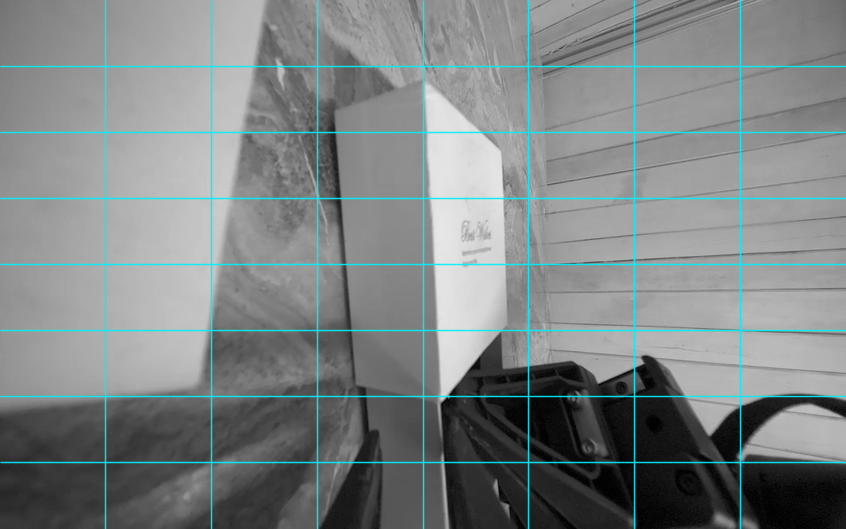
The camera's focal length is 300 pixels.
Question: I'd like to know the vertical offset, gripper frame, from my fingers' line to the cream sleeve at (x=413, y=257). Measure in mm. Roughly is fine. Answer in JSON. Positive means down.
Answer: {"down_mm": -49}

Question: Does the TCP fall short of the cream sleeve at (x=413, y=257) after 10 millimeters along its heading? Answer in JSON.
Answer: {"result": true}

